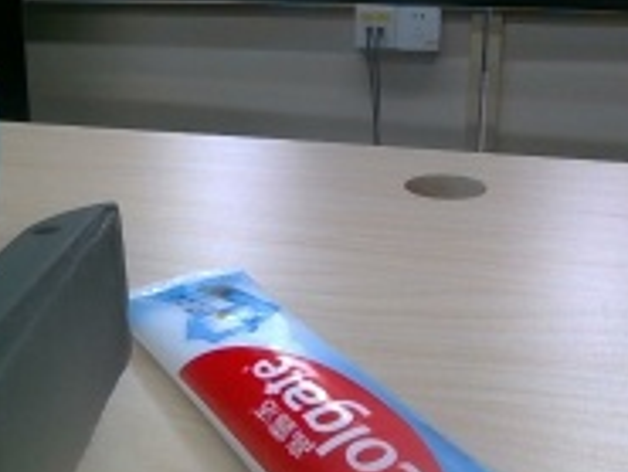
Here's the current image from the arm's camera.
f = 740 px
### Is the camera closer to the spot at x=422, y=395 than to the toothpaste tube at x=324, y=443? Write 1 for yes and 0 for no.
0

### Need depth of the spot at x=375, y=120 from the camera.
148.2 centimeters.

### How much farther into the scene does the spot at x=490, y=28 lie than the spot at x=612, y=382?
111.8 centimeters.

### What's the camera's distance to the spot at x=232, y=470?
20.5 centimeters.

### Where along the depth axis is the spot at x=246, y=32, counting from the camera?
149.2 centimeters.

